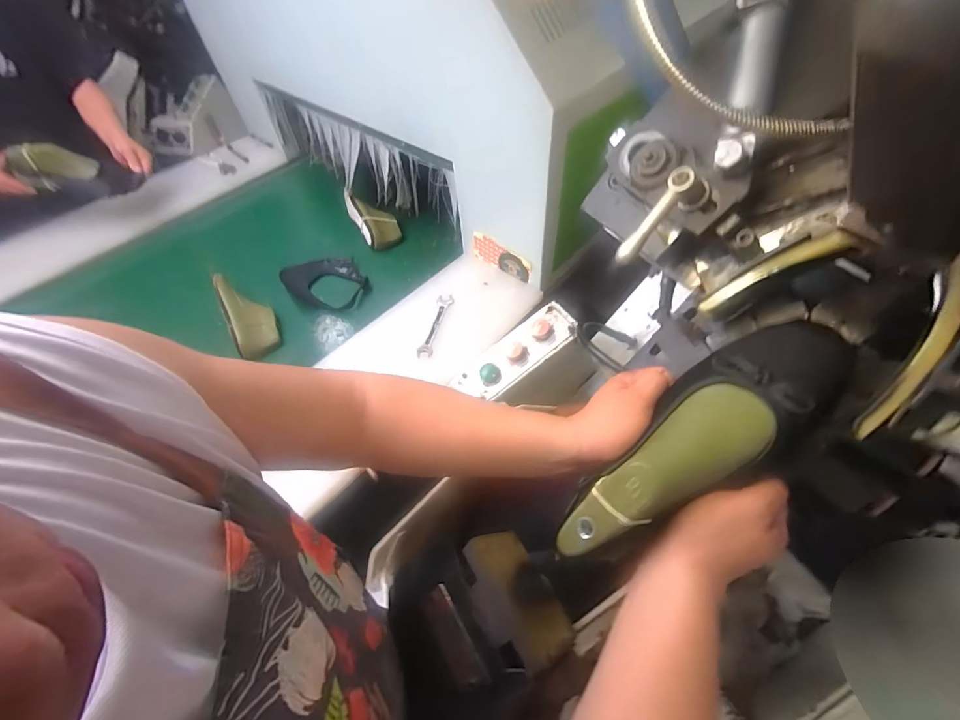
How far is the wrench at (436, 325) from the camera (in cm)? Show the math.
Edge pixels: (448, 295), (421, 358)
Actual size across the view ≈ 14.8 cm
Size in pixels = √((448 - 421)² + (358 - 295)²) = 69 px
Focal length ≈ 410 px
Distance = focal length · actual size / size in pixels = 410 · 14.8 / 69 = 87.9 cm
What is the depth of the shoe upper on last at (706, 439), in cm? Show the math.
Edge pixels: (556, 545), (853, 347)
Actual size across the view ≈ 28.8 cm
Size in pixels = √((853 - 556)² + (545 - 347)²) = 357 px
Distance = focal length · actual size / size in pixels = 410 · 28.8 / 357 = 33.1 cm
